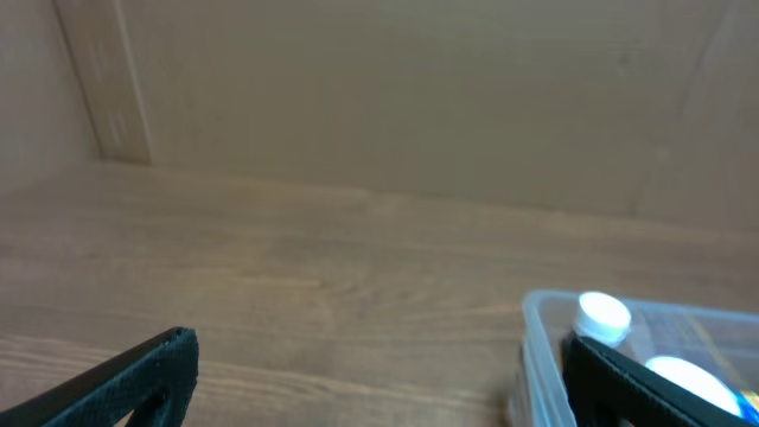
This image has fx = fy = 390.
does the container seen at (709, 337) fall within 0.46 meters of gripper tips
Reply YES or NO.
YES
